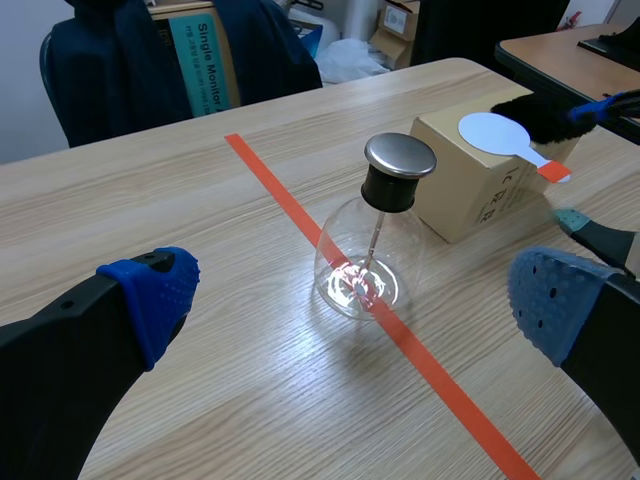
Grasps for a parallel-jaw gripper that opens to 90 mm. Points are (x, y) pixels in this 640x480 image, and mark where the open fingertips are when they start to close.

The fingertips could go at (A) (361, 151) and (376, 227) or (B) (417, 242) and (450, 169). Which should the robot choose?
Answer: A

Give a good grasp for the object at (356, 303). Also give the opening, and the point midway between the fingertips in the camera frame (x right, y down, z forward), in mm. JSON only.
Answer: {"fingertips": [[340, 171], [444, 208]], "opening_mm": 80, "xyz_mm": [49, -43, 284]}

